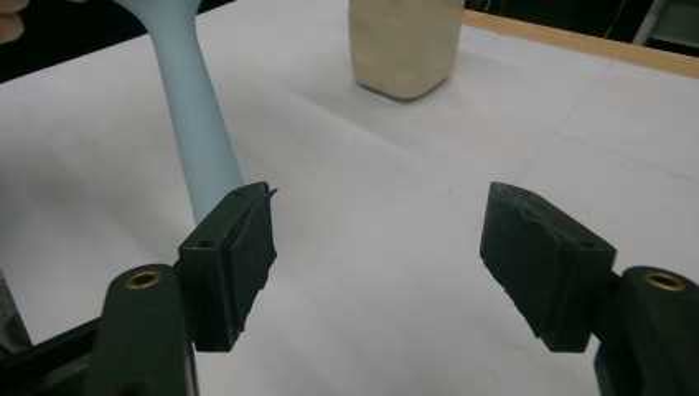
The distance from the camera to the handle at column 197, row 124 comes out to 16.5 cm.
Pixel column 310, row 53 has a depth from the camera of 41.2 cm.
The range from the camera to pixel column 287, row 28 is 46.3 cm.
